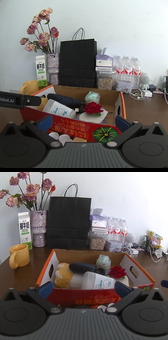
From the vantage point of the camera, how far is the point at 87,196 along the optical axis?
0.591 metres

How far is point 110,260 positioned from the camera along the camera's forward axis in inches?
17.29

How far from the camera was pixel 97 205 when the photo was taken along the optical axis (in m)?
0.625

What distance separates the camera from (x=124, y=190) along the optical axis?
23.08 inches

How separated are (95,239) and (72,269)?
376 millimetres

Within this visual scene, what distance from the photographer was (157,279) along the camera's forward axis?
0.366 m

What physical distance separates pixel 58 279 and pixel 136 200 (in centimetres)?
82.5

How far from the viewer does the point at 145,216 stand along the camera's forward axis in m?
0.691

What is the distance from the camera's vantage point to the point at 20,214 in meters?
0.443

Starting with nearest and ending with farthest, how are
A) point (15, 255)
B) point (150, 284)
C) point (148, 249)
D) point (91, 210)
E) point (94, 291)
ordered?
1. point (94, 291)
2. point (150, 284)
3. point (15, 255)
4. point (91, 210)
5. point (148, 249)

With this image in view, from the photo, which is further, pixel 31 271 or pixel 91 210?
pixel 91 210

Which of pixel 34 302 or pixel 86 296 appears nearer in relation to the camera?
pixel 34 302

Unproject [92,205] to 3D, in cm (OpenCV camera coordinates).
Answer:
(5.9, -36.3, 61.9)

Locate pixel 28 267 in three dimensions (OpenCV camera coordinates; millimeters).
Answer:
(-246, 47, 371)

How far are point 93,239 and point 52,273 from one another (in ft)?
1.243

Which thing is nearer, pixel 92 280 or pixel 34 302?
pixel 34 302

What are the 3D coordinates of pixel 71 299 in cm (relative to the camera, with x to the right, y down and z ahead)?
(-3.0, 10.2, 20.9)

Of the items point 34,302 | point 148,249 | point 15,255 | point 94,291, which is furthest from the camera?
point 148,249

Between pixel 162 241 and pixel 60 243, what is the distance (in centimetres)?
105.7

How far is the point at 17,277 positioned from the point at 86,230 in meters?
0.455

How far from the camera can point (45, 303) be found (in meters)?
0.065

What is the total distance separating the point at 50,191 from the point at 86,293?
0.460 m

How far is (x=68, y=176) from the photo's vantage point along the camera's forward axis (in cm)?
50.5
